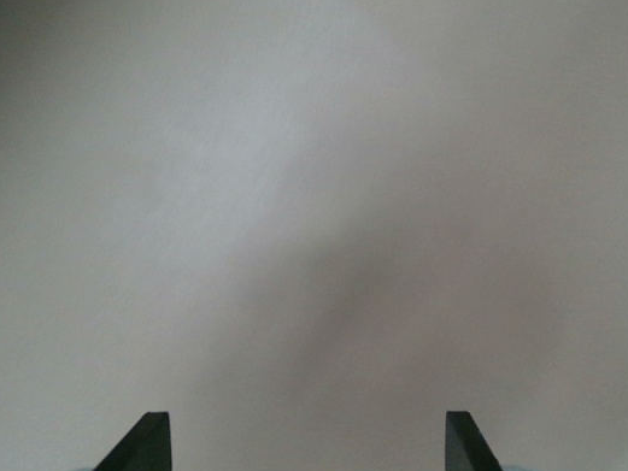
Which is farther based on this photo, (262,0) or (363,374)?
(363,374)

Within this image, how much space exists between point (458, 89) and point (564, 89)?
103mm

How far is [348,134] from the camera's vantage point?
1.361ft

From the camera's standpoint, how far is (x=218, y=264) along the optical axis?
1.362 ft

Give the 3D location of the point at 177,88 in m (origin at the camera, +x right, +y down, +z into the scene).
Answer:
(-0.115, -0.124, 0.402)

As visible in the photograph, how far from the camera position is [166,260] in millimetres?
412

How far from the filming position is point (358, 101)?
413mm

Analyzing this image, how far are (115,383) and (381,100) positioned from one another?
344mm

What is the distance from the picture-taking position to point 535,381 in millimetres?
442

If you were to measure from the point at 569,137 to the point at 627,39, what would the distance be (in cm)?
10.8

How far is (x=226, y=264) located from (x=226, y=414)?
5.44 inches

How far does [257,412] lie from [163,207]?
0.202 metres

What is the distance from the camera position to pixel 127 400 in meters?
0.418

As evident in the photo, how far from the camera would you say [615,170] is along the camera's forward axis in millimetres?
433

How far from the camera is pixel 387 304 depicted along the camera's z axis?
1.405 feet

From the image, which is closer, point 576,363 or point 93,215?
point 93,215

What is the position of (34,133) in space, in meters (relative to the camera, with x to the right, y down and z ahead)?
(-0.231, -0.085, 0.397)

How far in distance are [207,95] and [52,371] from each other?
0.898ft

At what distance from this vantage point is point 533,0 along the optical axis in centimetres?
41.7

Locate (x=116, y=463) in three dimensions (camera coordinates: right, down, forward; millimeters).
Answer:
(-51, 58, 121)

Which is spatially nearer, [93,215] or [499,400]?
[93,215]
